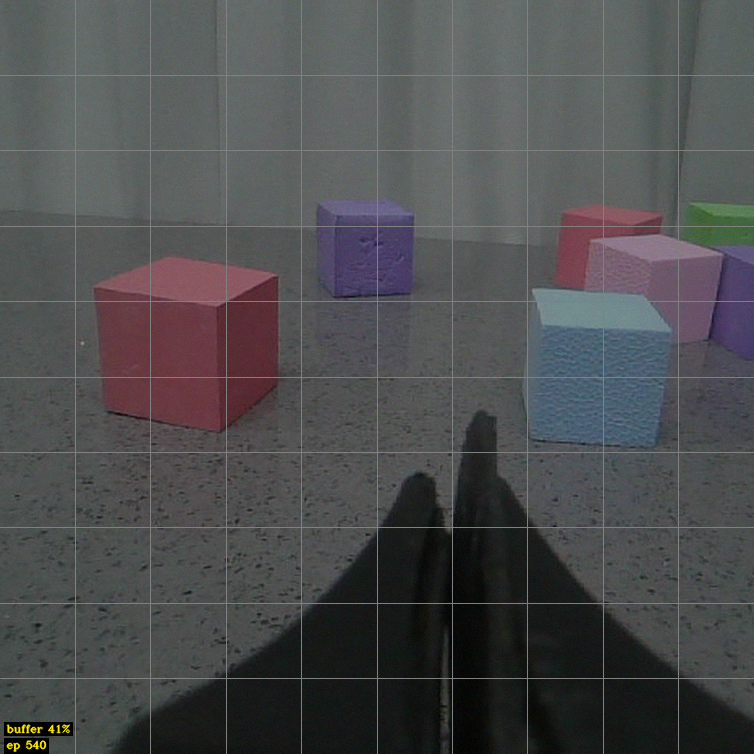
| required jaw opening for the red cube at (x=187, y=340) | 3.2 in. |
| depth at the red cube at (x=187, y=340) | 13.8 in. |
